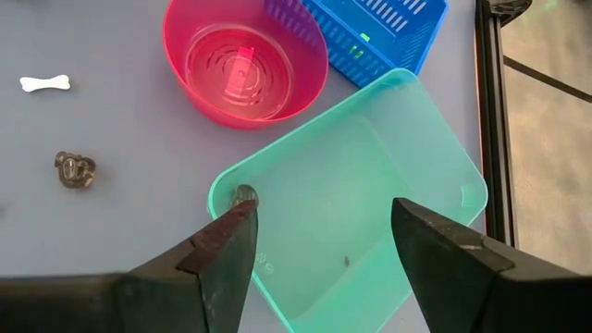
<question>Quick one: is the white bone near (31,83) leftward of the tool tip? (yes/no)</question>
<answer>yes</answer>
<question>What about the teal bin near (376,152), within 91 millimeters of the jaw tips? (yes/no)</question>
<answer>no</answer>
<question>How should the TCP move vertically in its camera image, up or down, to point straight at the white bone near (31,83)?</question>
<answer>up</answer>
<question>How far ahead along the tool axis is the white bone near (31,83) from the TCP?</question>
<answer>102 millimeters</answer>
